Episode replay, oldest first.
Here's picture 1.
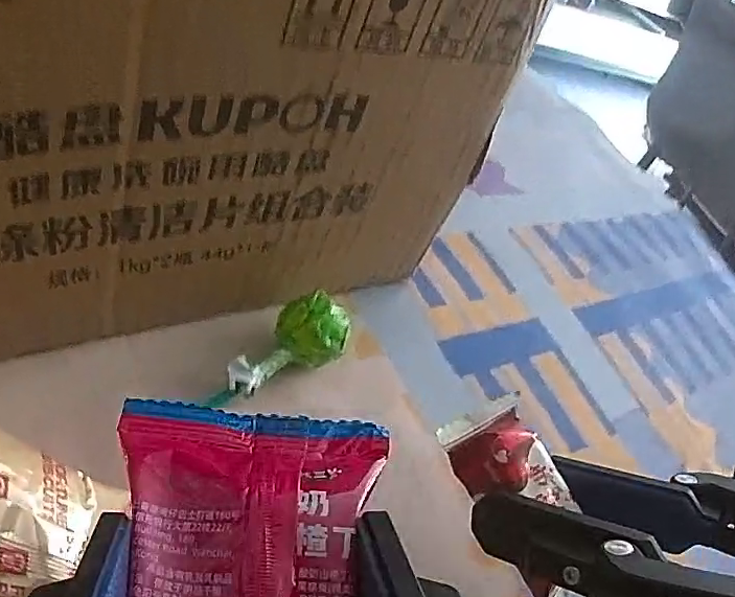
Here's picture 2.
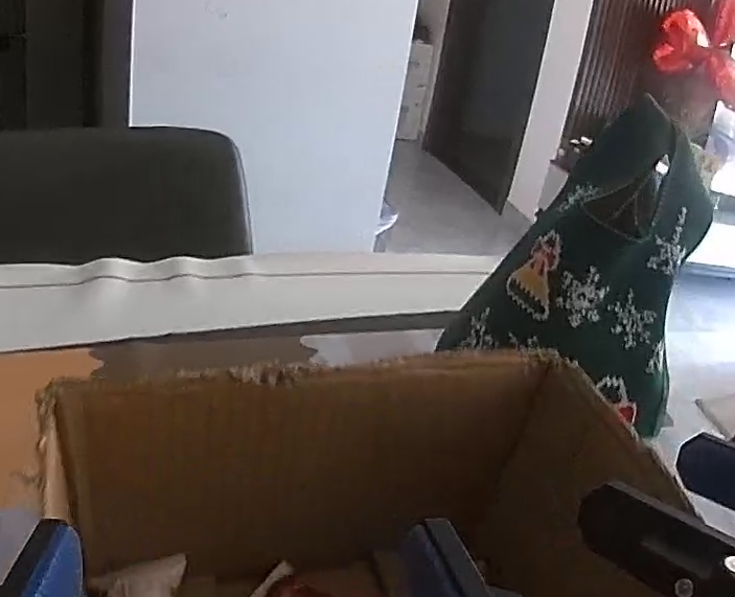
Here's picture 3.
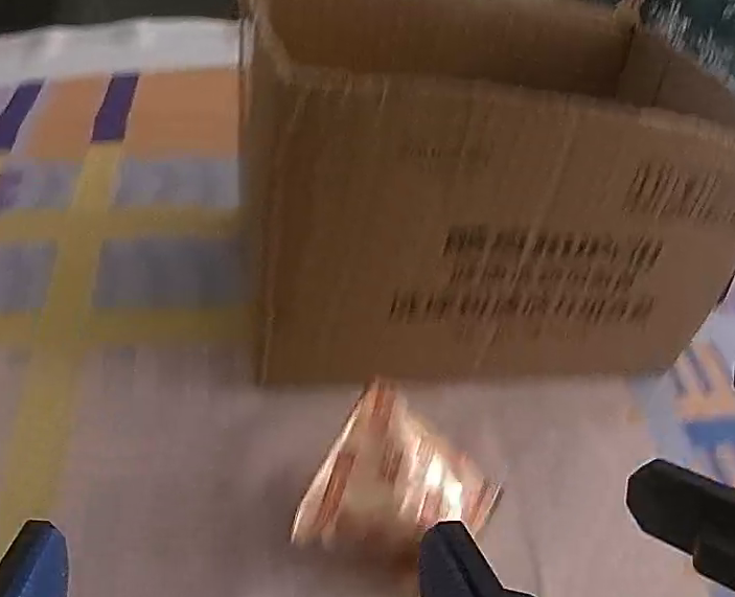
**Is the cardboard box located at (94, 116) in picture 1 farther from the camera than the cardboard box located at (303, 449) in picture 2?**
no

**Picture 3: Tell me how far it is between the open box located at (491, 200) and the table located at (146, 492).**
about 6.8 inches

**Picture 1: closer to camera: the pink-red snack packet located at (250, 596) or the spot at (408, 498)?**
the pink-red snack packet located at (250, 596)

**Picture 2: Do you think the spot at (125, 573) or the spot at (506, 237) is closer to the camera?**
the spot at (125, 573)

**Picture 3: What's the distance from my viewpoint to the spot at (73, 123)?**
about 17.7 inches

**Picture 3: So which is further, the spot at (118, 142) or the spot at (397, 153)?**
the spot at (118, 142)

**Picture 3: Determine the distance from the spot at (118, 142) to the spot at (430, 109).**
about 12.2 inches

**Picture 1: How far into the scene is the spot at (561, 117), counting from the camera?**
about 18.3 inches

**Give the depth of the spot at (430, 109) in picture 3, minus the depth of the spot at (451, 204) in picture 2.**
-110.6 inches

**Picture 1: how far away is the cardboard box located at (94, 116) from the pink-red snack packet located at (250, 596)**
about 4.3 inches

